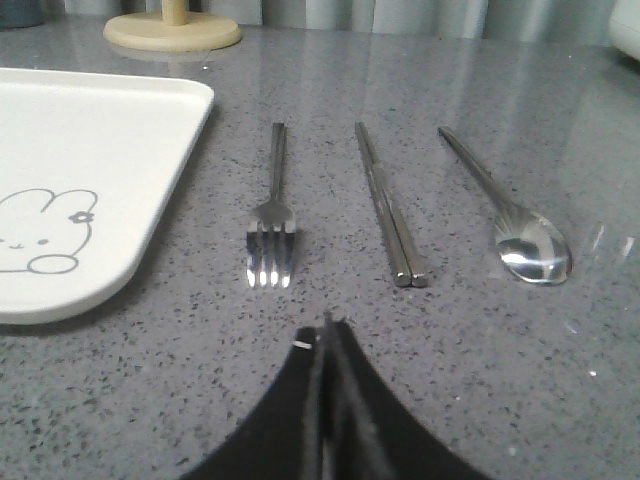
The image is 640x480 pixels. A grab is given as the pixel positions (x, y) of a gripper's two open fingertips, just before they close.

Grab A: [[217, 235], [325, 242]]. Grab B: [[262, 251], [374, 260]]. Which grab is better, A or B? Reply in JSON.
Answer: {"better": "A", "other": "finger_hits_object"}

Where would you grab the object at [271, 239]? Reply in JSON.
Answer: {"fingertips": [[224, 236], [317, 240]]}

